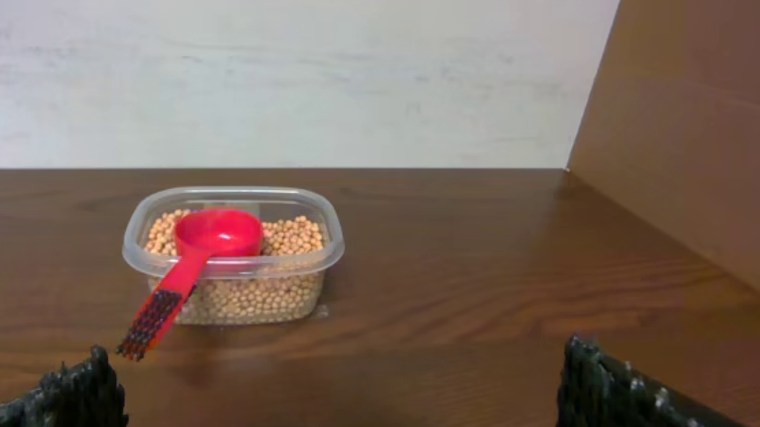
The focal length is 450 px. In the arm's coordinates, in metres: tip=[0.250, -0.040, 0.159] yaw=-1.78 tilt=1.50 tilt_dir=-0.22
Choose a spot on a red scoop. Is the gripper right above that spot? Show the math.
Red scoop: at (217, 231)
Where the gripper would land: below the picture
Error right in the picture ≈ -0.082 m
Error up in the picture ≈ 0.236 m
Picture right, in the arm's axes = (cos(yaw), sin(yaw)) = (cos(-1.78), sin(-1.78)) = (-0.208, -0.978)
Picture up, in the arm's axes = (-sin(yaw), cos(yaw)) = (0.978, -0.208)
Move = error right × picture right + error up × picture up = -0.082 × (-0.208, -0.978) + 0.236 × (0.978, -0.208) = (0.248, 0.031) m
Target = tip + move = (0.250, -0.040) + (0.248, 0.031) = (0.498, -0.009) m
Distance to move = √(0.248² + 0.031²) = 0.250 m
Lined up (within 0.02 m)? 0.250 ≥ 0.02, so no
